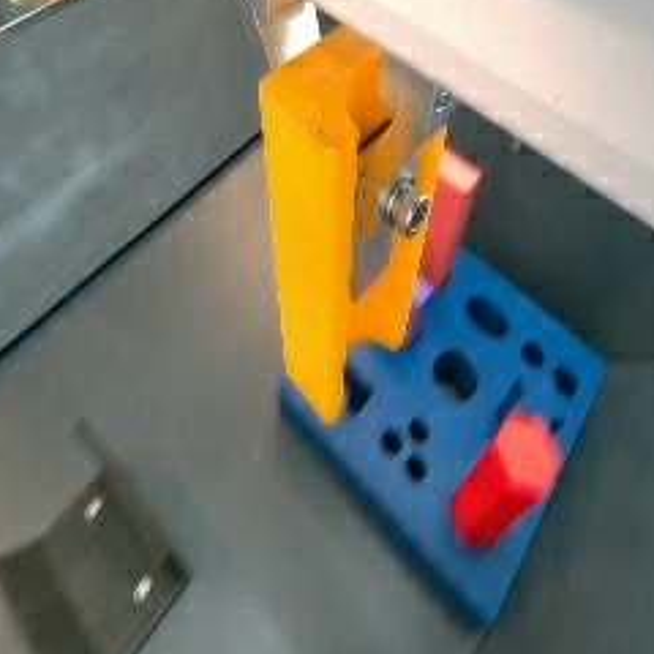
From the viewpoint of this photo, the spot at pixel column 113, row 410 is 43.2 centimeters away.
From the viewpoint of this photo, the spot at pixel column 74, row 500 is 38.7 centimeters away.
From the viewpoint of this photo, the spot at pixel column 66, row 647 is 32.4 centimeters away.
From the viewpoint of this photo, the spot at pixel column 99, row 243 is 49.9 centimeters away.
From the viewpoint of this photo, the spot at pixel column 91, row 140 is 49.6 centimeters away.
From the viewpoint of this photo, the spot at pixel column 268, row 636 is 35.3 centimeters away.
